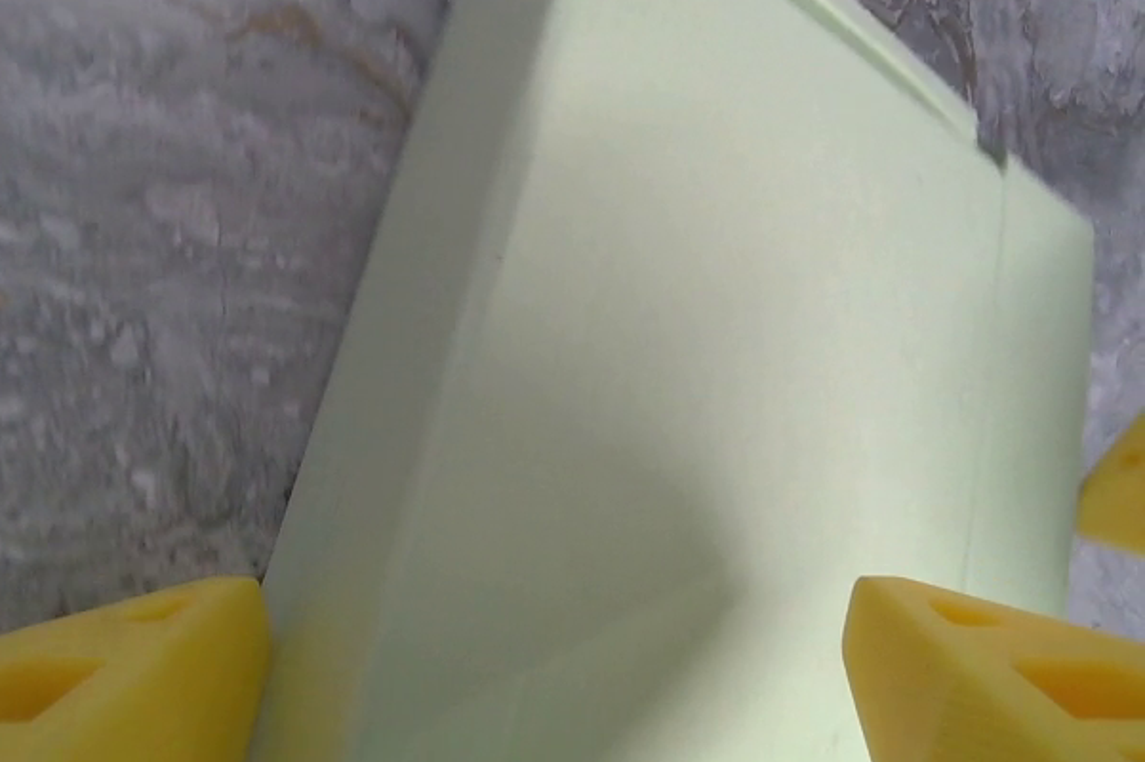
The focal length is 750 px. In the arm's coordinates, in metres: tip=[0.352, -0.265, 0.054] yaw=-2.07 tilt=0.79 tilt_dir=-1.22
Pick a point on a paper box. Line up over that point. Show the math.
Paper box: at (690, 359)
Spot straight below the gripper: (555, 619)
Error right in the image ≈ 0.017 m
Error up in the image ≈ 0.033 m
Image right, in the arm's axes = (cos(yaw), sin(yaw)) = (cos(-2.07), sin(-2.07)) = (-0.479, -0.878)
Image up, in the arm's axes = (-sin(yaw), cos(yaw)) = (0.878, -0.479)
Move = error right × image right + error up × image up = 0.017 × (-0.479, -0.878) + 0.033 × (0.878, -0.479) = (0.021, -0.031) m
New position = tip + move = (0.352, -0.265) + (0.021, -0.031) = (0.373, -0.296) m
Distance to move = √(0.021² + (-0.031)²) = 0.037 m
Lined up before moving (within 0.02 m)? 0.037 ≥ 0.02, so no
